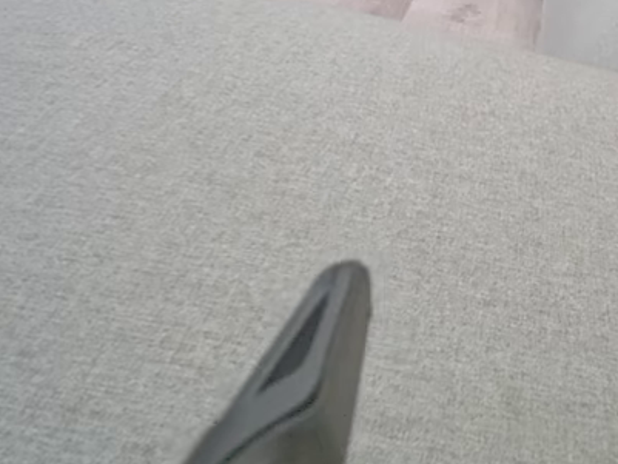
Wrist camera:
Tell me which of the point at <114, 293> and the point at <284, 73> sits nearer to the lens.
the point at <114, 293>
Tell me which of the point at <161, 224> and the point at <521, 346> sits nearer to the lens.
the point at <521, 346>
Tell me which of the point at <389, 270> and the point at <51, 110> sits nearer to the lens.
the point at <389, 270>
Depth of the point at <577, 363> from the viewer? (Unit: inches)
~8.4 in
